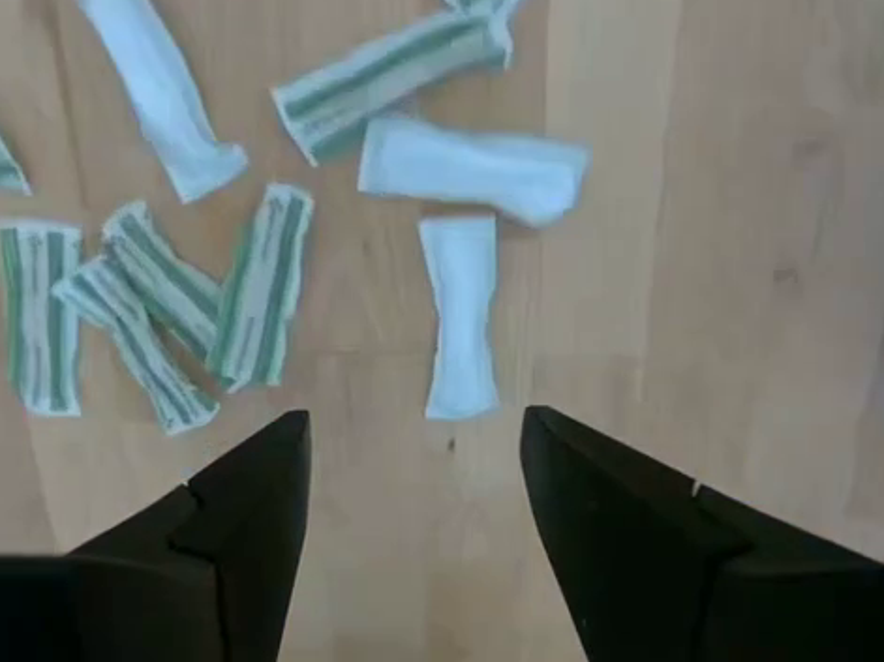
How far is the small white sachet located at (517,173) from my fingertips? Answer in centimetres.

15.9

